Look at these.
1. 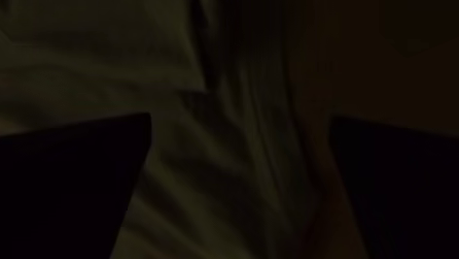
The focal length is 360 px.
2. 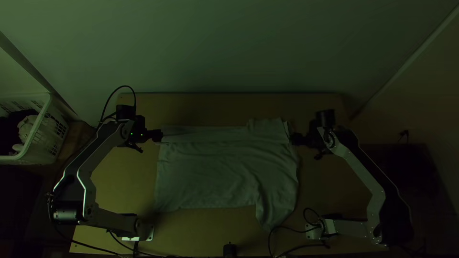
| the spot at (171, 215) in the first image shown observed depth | 8.4 inches |
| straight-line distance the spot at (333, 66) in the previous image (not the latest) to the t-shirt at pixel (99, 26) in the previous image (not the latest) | 6.0 inches |
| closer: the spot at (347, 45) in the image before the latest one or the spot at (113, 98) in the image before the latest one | the spot at (347, 45) in the image before the latest one |
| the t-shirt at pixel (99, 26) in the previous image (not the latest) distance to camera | 8.7 inches |
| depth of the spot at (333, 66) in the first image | 7.6 inches |
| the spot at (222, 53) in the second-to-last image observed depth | 8.0 inches |
